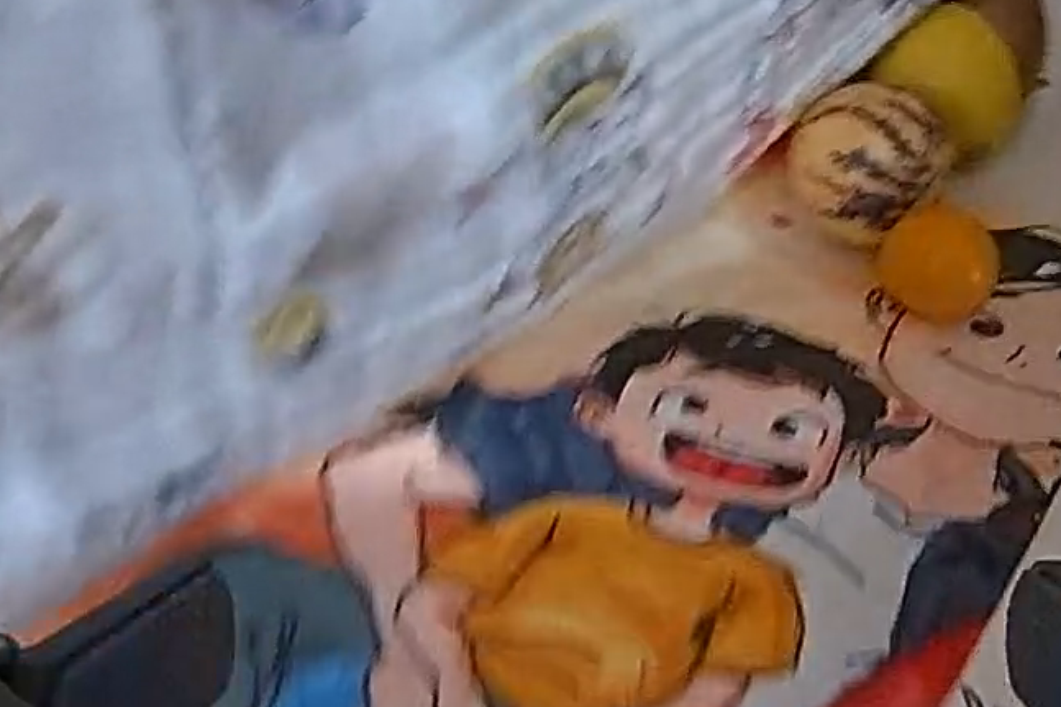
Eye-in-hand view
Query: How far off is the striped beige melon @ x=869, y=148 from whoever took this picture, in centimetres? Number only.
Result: 35.7
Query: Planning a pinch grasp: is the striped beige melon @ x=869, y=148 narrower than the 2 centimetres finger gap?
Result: no
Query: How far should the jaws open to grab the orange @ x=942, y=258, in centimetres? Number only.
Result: 3.4
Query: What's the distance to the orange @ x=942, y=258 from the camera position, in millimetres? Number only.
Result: 339
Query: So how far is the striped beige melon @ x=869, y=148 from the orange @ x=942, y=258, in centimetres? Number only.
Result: 4.1
